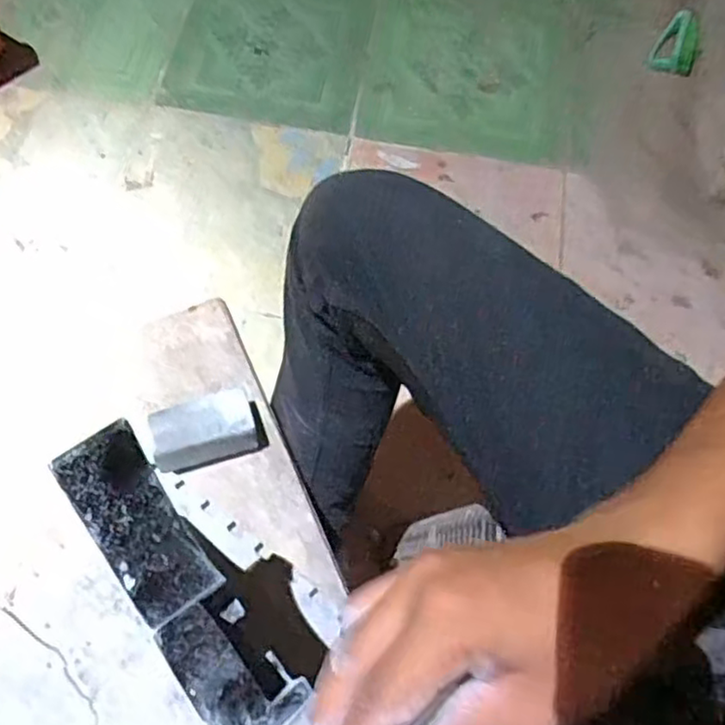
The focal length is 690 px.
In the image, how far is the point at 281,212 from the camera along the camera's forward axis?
119.8 centimetres

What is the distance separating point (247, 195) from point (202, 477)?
72.4 centimetres

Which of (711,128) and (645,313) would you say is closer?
(645,313)

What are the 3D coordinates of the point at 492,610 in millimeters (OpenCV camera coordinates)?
(45, 90, 261)

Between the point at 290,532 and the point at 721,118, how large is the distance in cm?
122.7

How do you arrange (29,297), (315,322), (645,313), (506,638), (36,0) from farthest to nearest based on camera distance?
1. (36,0)
2. (645,313)
3. (29,297)
4. (315,322)
5. (506,638)

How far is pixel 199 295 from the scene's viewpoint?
1129 millimetres

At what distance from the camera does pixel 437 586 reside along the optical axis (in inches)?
10.47

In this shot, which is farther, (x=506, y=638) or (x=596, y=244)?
(x=596, y=244)

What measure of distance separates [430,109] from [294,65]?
28.6cm

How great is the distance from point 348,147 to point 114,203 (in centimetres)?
44.3

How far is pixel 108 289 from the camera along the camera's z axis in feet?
3.635

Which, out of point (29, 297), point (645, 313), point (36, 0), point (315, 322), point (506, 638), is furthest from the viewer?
point (36, 0)

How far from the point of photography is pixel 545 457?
0.562 metres

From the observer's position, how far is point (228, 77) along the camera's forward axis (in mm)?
1305

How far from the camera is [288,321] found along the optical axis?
0.591m

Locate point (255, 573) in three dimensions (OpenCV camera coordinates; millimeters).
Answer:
(-94, 180, 586)

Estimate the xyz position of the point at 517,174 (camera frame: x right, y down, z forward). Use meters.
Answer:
(0.270, -0.336, 1.258)

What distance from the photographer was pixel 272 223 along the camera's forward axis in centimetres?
118.2

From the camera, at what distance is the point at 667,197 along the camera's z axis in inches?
50.40

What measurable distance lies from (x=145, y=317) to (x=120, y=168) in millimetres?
320

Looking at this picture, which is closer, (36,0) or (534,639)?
(534,639)

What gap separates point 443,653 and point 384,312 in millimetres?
316
